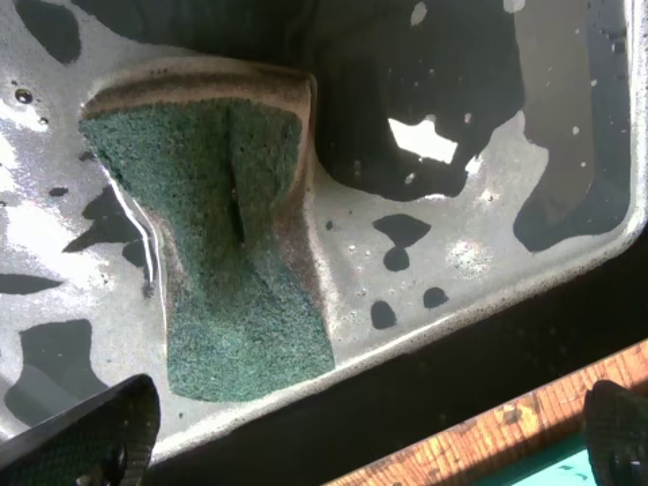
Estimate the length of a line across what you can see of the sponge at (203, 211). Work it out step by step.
Real size ≈ 9.7 cm
Opposite edges: (191, 59), (219, 399)
Size in pixels = √((219 − 191)² + (399 − 59)²) = 341 px
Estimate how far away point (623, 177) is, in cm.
16.2
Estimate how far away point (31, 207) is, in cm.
11.9
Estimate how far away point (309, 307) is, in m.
0.130
